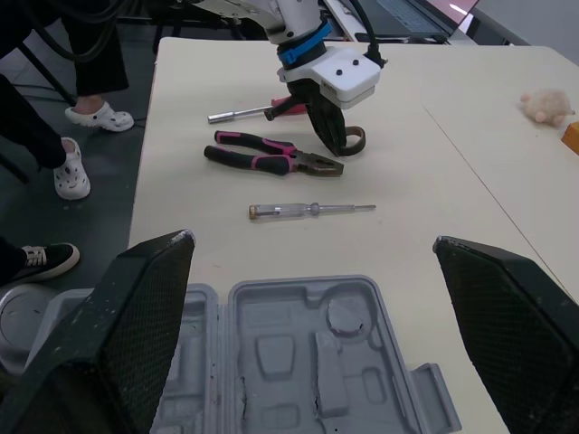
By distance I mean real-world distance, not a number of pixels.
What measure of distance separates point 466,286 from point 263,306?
0.206m

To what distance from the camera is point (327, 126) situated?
38.0 cm

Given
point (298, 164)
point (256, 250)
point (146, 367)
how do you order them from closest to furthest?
point (146, 367) → point (256, 250) → point (298, 164)

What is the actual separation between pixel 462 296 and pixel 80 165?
1.325 meters

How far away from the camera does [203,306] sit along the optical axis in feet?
0.864

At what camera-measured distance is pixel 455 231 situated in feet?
1.181

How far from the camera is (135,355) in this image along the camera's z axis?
0.064 metres

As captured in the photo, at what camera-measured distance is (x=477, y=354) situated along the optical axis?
8.2cm

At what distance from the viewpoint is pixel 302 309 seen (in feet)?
0.908

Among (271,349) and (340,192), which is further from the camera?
(340,192)

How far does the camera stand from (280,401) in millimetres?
232

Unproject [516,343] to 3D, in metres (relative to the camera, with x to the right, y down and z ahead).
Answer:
(0.044, 0.024, 0.068)

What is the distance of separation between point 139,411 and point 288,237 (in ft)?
0.883

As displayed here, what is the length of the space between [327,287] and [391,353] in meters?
0.067

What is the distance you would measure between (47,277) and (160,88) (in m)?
0.779

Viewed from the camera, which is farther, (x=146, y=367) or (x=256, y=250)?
(x=256, y=250)

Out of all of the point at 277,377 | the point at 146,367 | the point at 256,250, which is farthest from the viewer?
the point at 256,250

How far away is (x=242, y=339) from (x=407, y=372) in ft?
0.382

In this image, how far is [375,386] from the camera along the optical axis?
0.788 ft

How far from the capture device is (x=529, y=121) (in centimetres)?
53.4

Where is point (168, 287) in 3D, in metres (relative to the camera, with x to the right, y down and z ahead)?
(-0.027, 0.015, 0.081)

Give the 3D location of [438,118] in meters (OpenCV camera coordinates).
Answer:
(0.215, -0.147, 0.506)

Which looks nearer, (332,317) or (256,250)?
(332,317)
